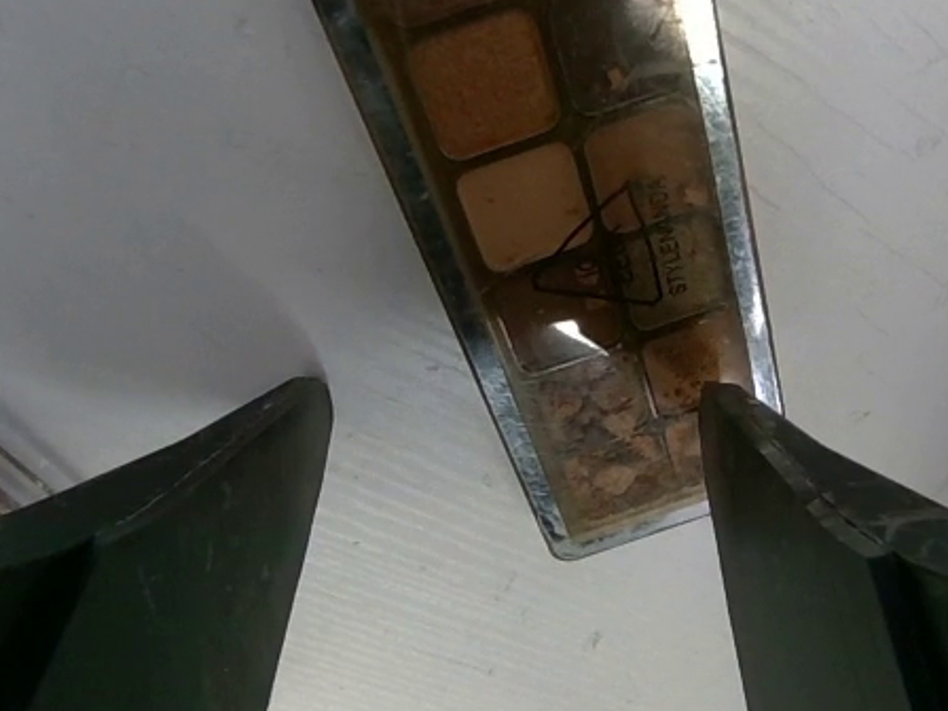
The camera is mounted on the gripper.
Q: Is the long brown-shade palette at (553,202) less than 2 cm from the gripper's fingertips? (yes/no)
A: No.
